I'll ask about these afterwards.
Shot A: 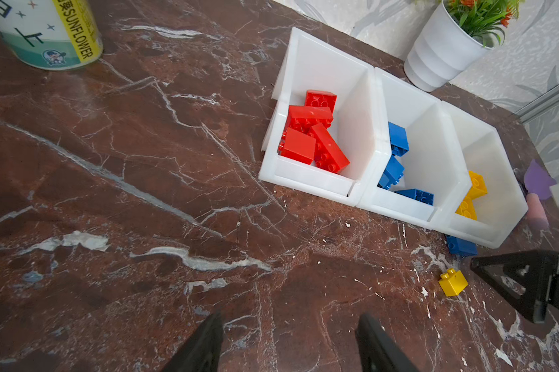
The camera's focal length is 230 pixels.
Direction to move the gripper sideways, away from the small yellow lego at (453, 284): left.
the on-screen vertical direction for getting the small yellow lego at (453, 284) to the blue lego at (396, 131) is up
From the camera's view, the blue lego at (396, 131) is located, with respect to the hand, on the right.
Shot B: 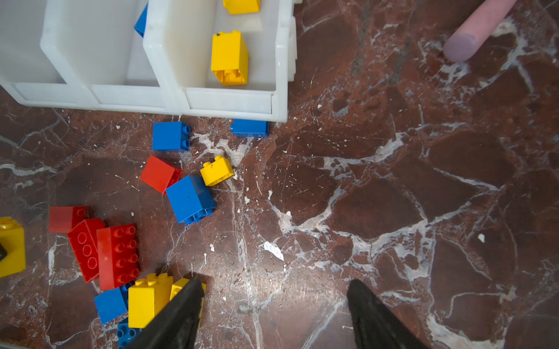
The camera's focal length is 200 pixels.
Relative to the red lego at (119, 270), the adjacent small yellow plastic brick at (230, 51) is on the right in the image.
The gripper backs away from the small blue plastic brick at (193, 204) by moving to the right.
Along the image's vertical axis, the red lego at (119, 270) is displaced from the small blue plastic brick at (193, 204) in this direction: down.
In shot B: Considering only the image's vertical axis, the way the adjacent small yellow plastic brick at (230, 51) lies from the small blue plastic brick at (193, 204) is up.
